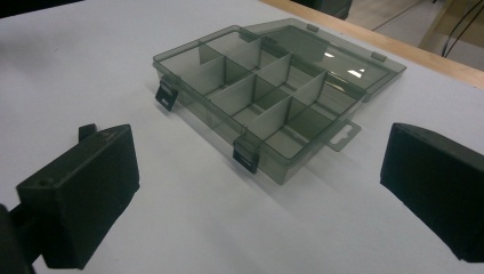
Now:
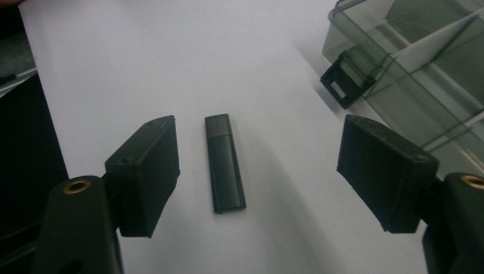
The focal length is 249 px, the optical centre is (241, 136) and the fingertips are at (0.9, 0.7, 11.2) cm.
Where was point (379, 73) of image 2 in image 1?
[176, 86]
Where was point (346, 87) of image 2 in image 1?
[167, 99]
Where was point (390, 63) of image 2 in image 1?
[179, 81]
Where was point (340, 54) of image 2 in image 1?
[160, 81]
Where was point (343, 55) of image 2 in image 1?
[161, 81]
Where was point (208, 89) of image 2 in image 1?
[84, 114]
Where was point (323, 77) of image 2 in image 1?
[156, 96]
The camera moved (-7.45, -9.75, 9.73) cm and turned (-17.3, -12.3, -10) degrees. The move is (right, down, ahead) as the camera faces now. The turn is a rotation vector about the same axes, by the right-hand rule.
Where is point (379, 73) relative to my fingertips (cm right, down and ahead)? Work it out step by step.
In image 1: (176, 86)
Lens distortion: small
Corrected for the turn = (176, 86) rotated by (17.3, 12.3, 10) degrees = (244, -4)
Shift in x = 244 - 379 = -135 px
Pixels from centre = 244 - 241 = 3 px
Depth = (focal length * move right - pixels from centre * move ahead) / shift = (249 * (-7.45) - 3 * 9.73) / (-135) = (-1855.05 - 29.19) / (-135) = -1884.24 / (-135) = 14.0 cm
Right of the camera = (x - centre x) * depth / focal length = (379 - 241) * 14.0 / 249 = 7.8 cm
Down from the camera = (y - centre y) * depth / focal length = (73 - 136) * 14.0 / 249 = -3.5 cm
Offset = (right, down, depth) - fingertips = (7.8, -3.5, 14.0) - (0.9, 0.7, 11.2) = (6.9, -4.2, 2.8) cm
Would the fingertips close on that exact spot? no
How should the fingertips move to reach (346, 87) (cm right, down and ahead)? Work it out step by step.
In image 1: (167, 99)
Lens distortion: small
Corrected for the turn = (167, 99) rotated by (17.3, 12.3, 10) degrees = (233, 10)
Shift in x = 233 - 346 = -113 px
Pixels from centre = 233 - 241 = -8 px
Depth = (focal length * move right - pixels from centre * move ahead) / shift = (249 * (-7.45) - (-8) * 9.73) / (-113) = (-1855.05 - (-77.84)) / (-113) = -1777.21 / (-113) = 15.7 cm
Right of the camera = (x - centre x) * depth / focal length = (346 - 241) * 15.7 / 249 = 6.6 cm
Down from the camera = (y - centre y) * depth / focal length = (87 - 136) * 15.7 / 249 = -3.1 cm
Offset = (right, down, depth) - fingertips = (6.6, -3.1, 15.7) - (0.9, 0.7, 11.2) = (5.7, -3.8, 4.5) cm
Would the fingertips close on that exact spot? no
